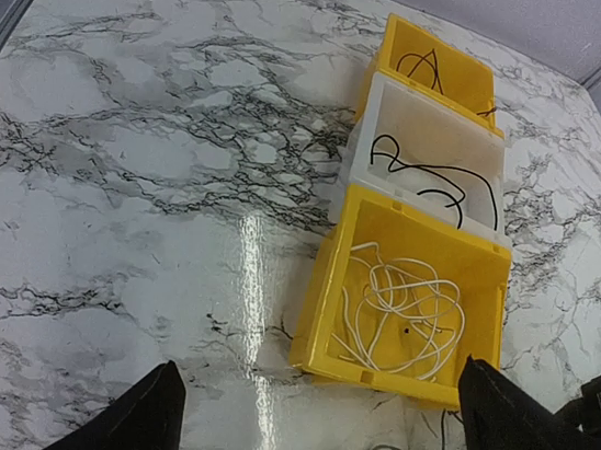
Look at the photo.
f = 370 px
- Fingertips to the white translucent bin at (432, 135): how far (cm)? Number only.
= 28.3
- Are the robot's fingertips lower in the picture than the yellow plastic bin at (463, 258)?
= yes
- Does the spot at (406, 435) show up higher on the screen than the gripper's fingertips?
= no
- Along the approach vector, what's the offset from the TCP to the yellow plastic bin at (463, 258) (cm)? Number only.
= 15.6
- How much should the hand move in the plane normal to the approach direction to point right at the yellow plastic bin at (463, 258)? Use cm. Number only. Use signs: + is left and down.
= [-10.8, 6.6]
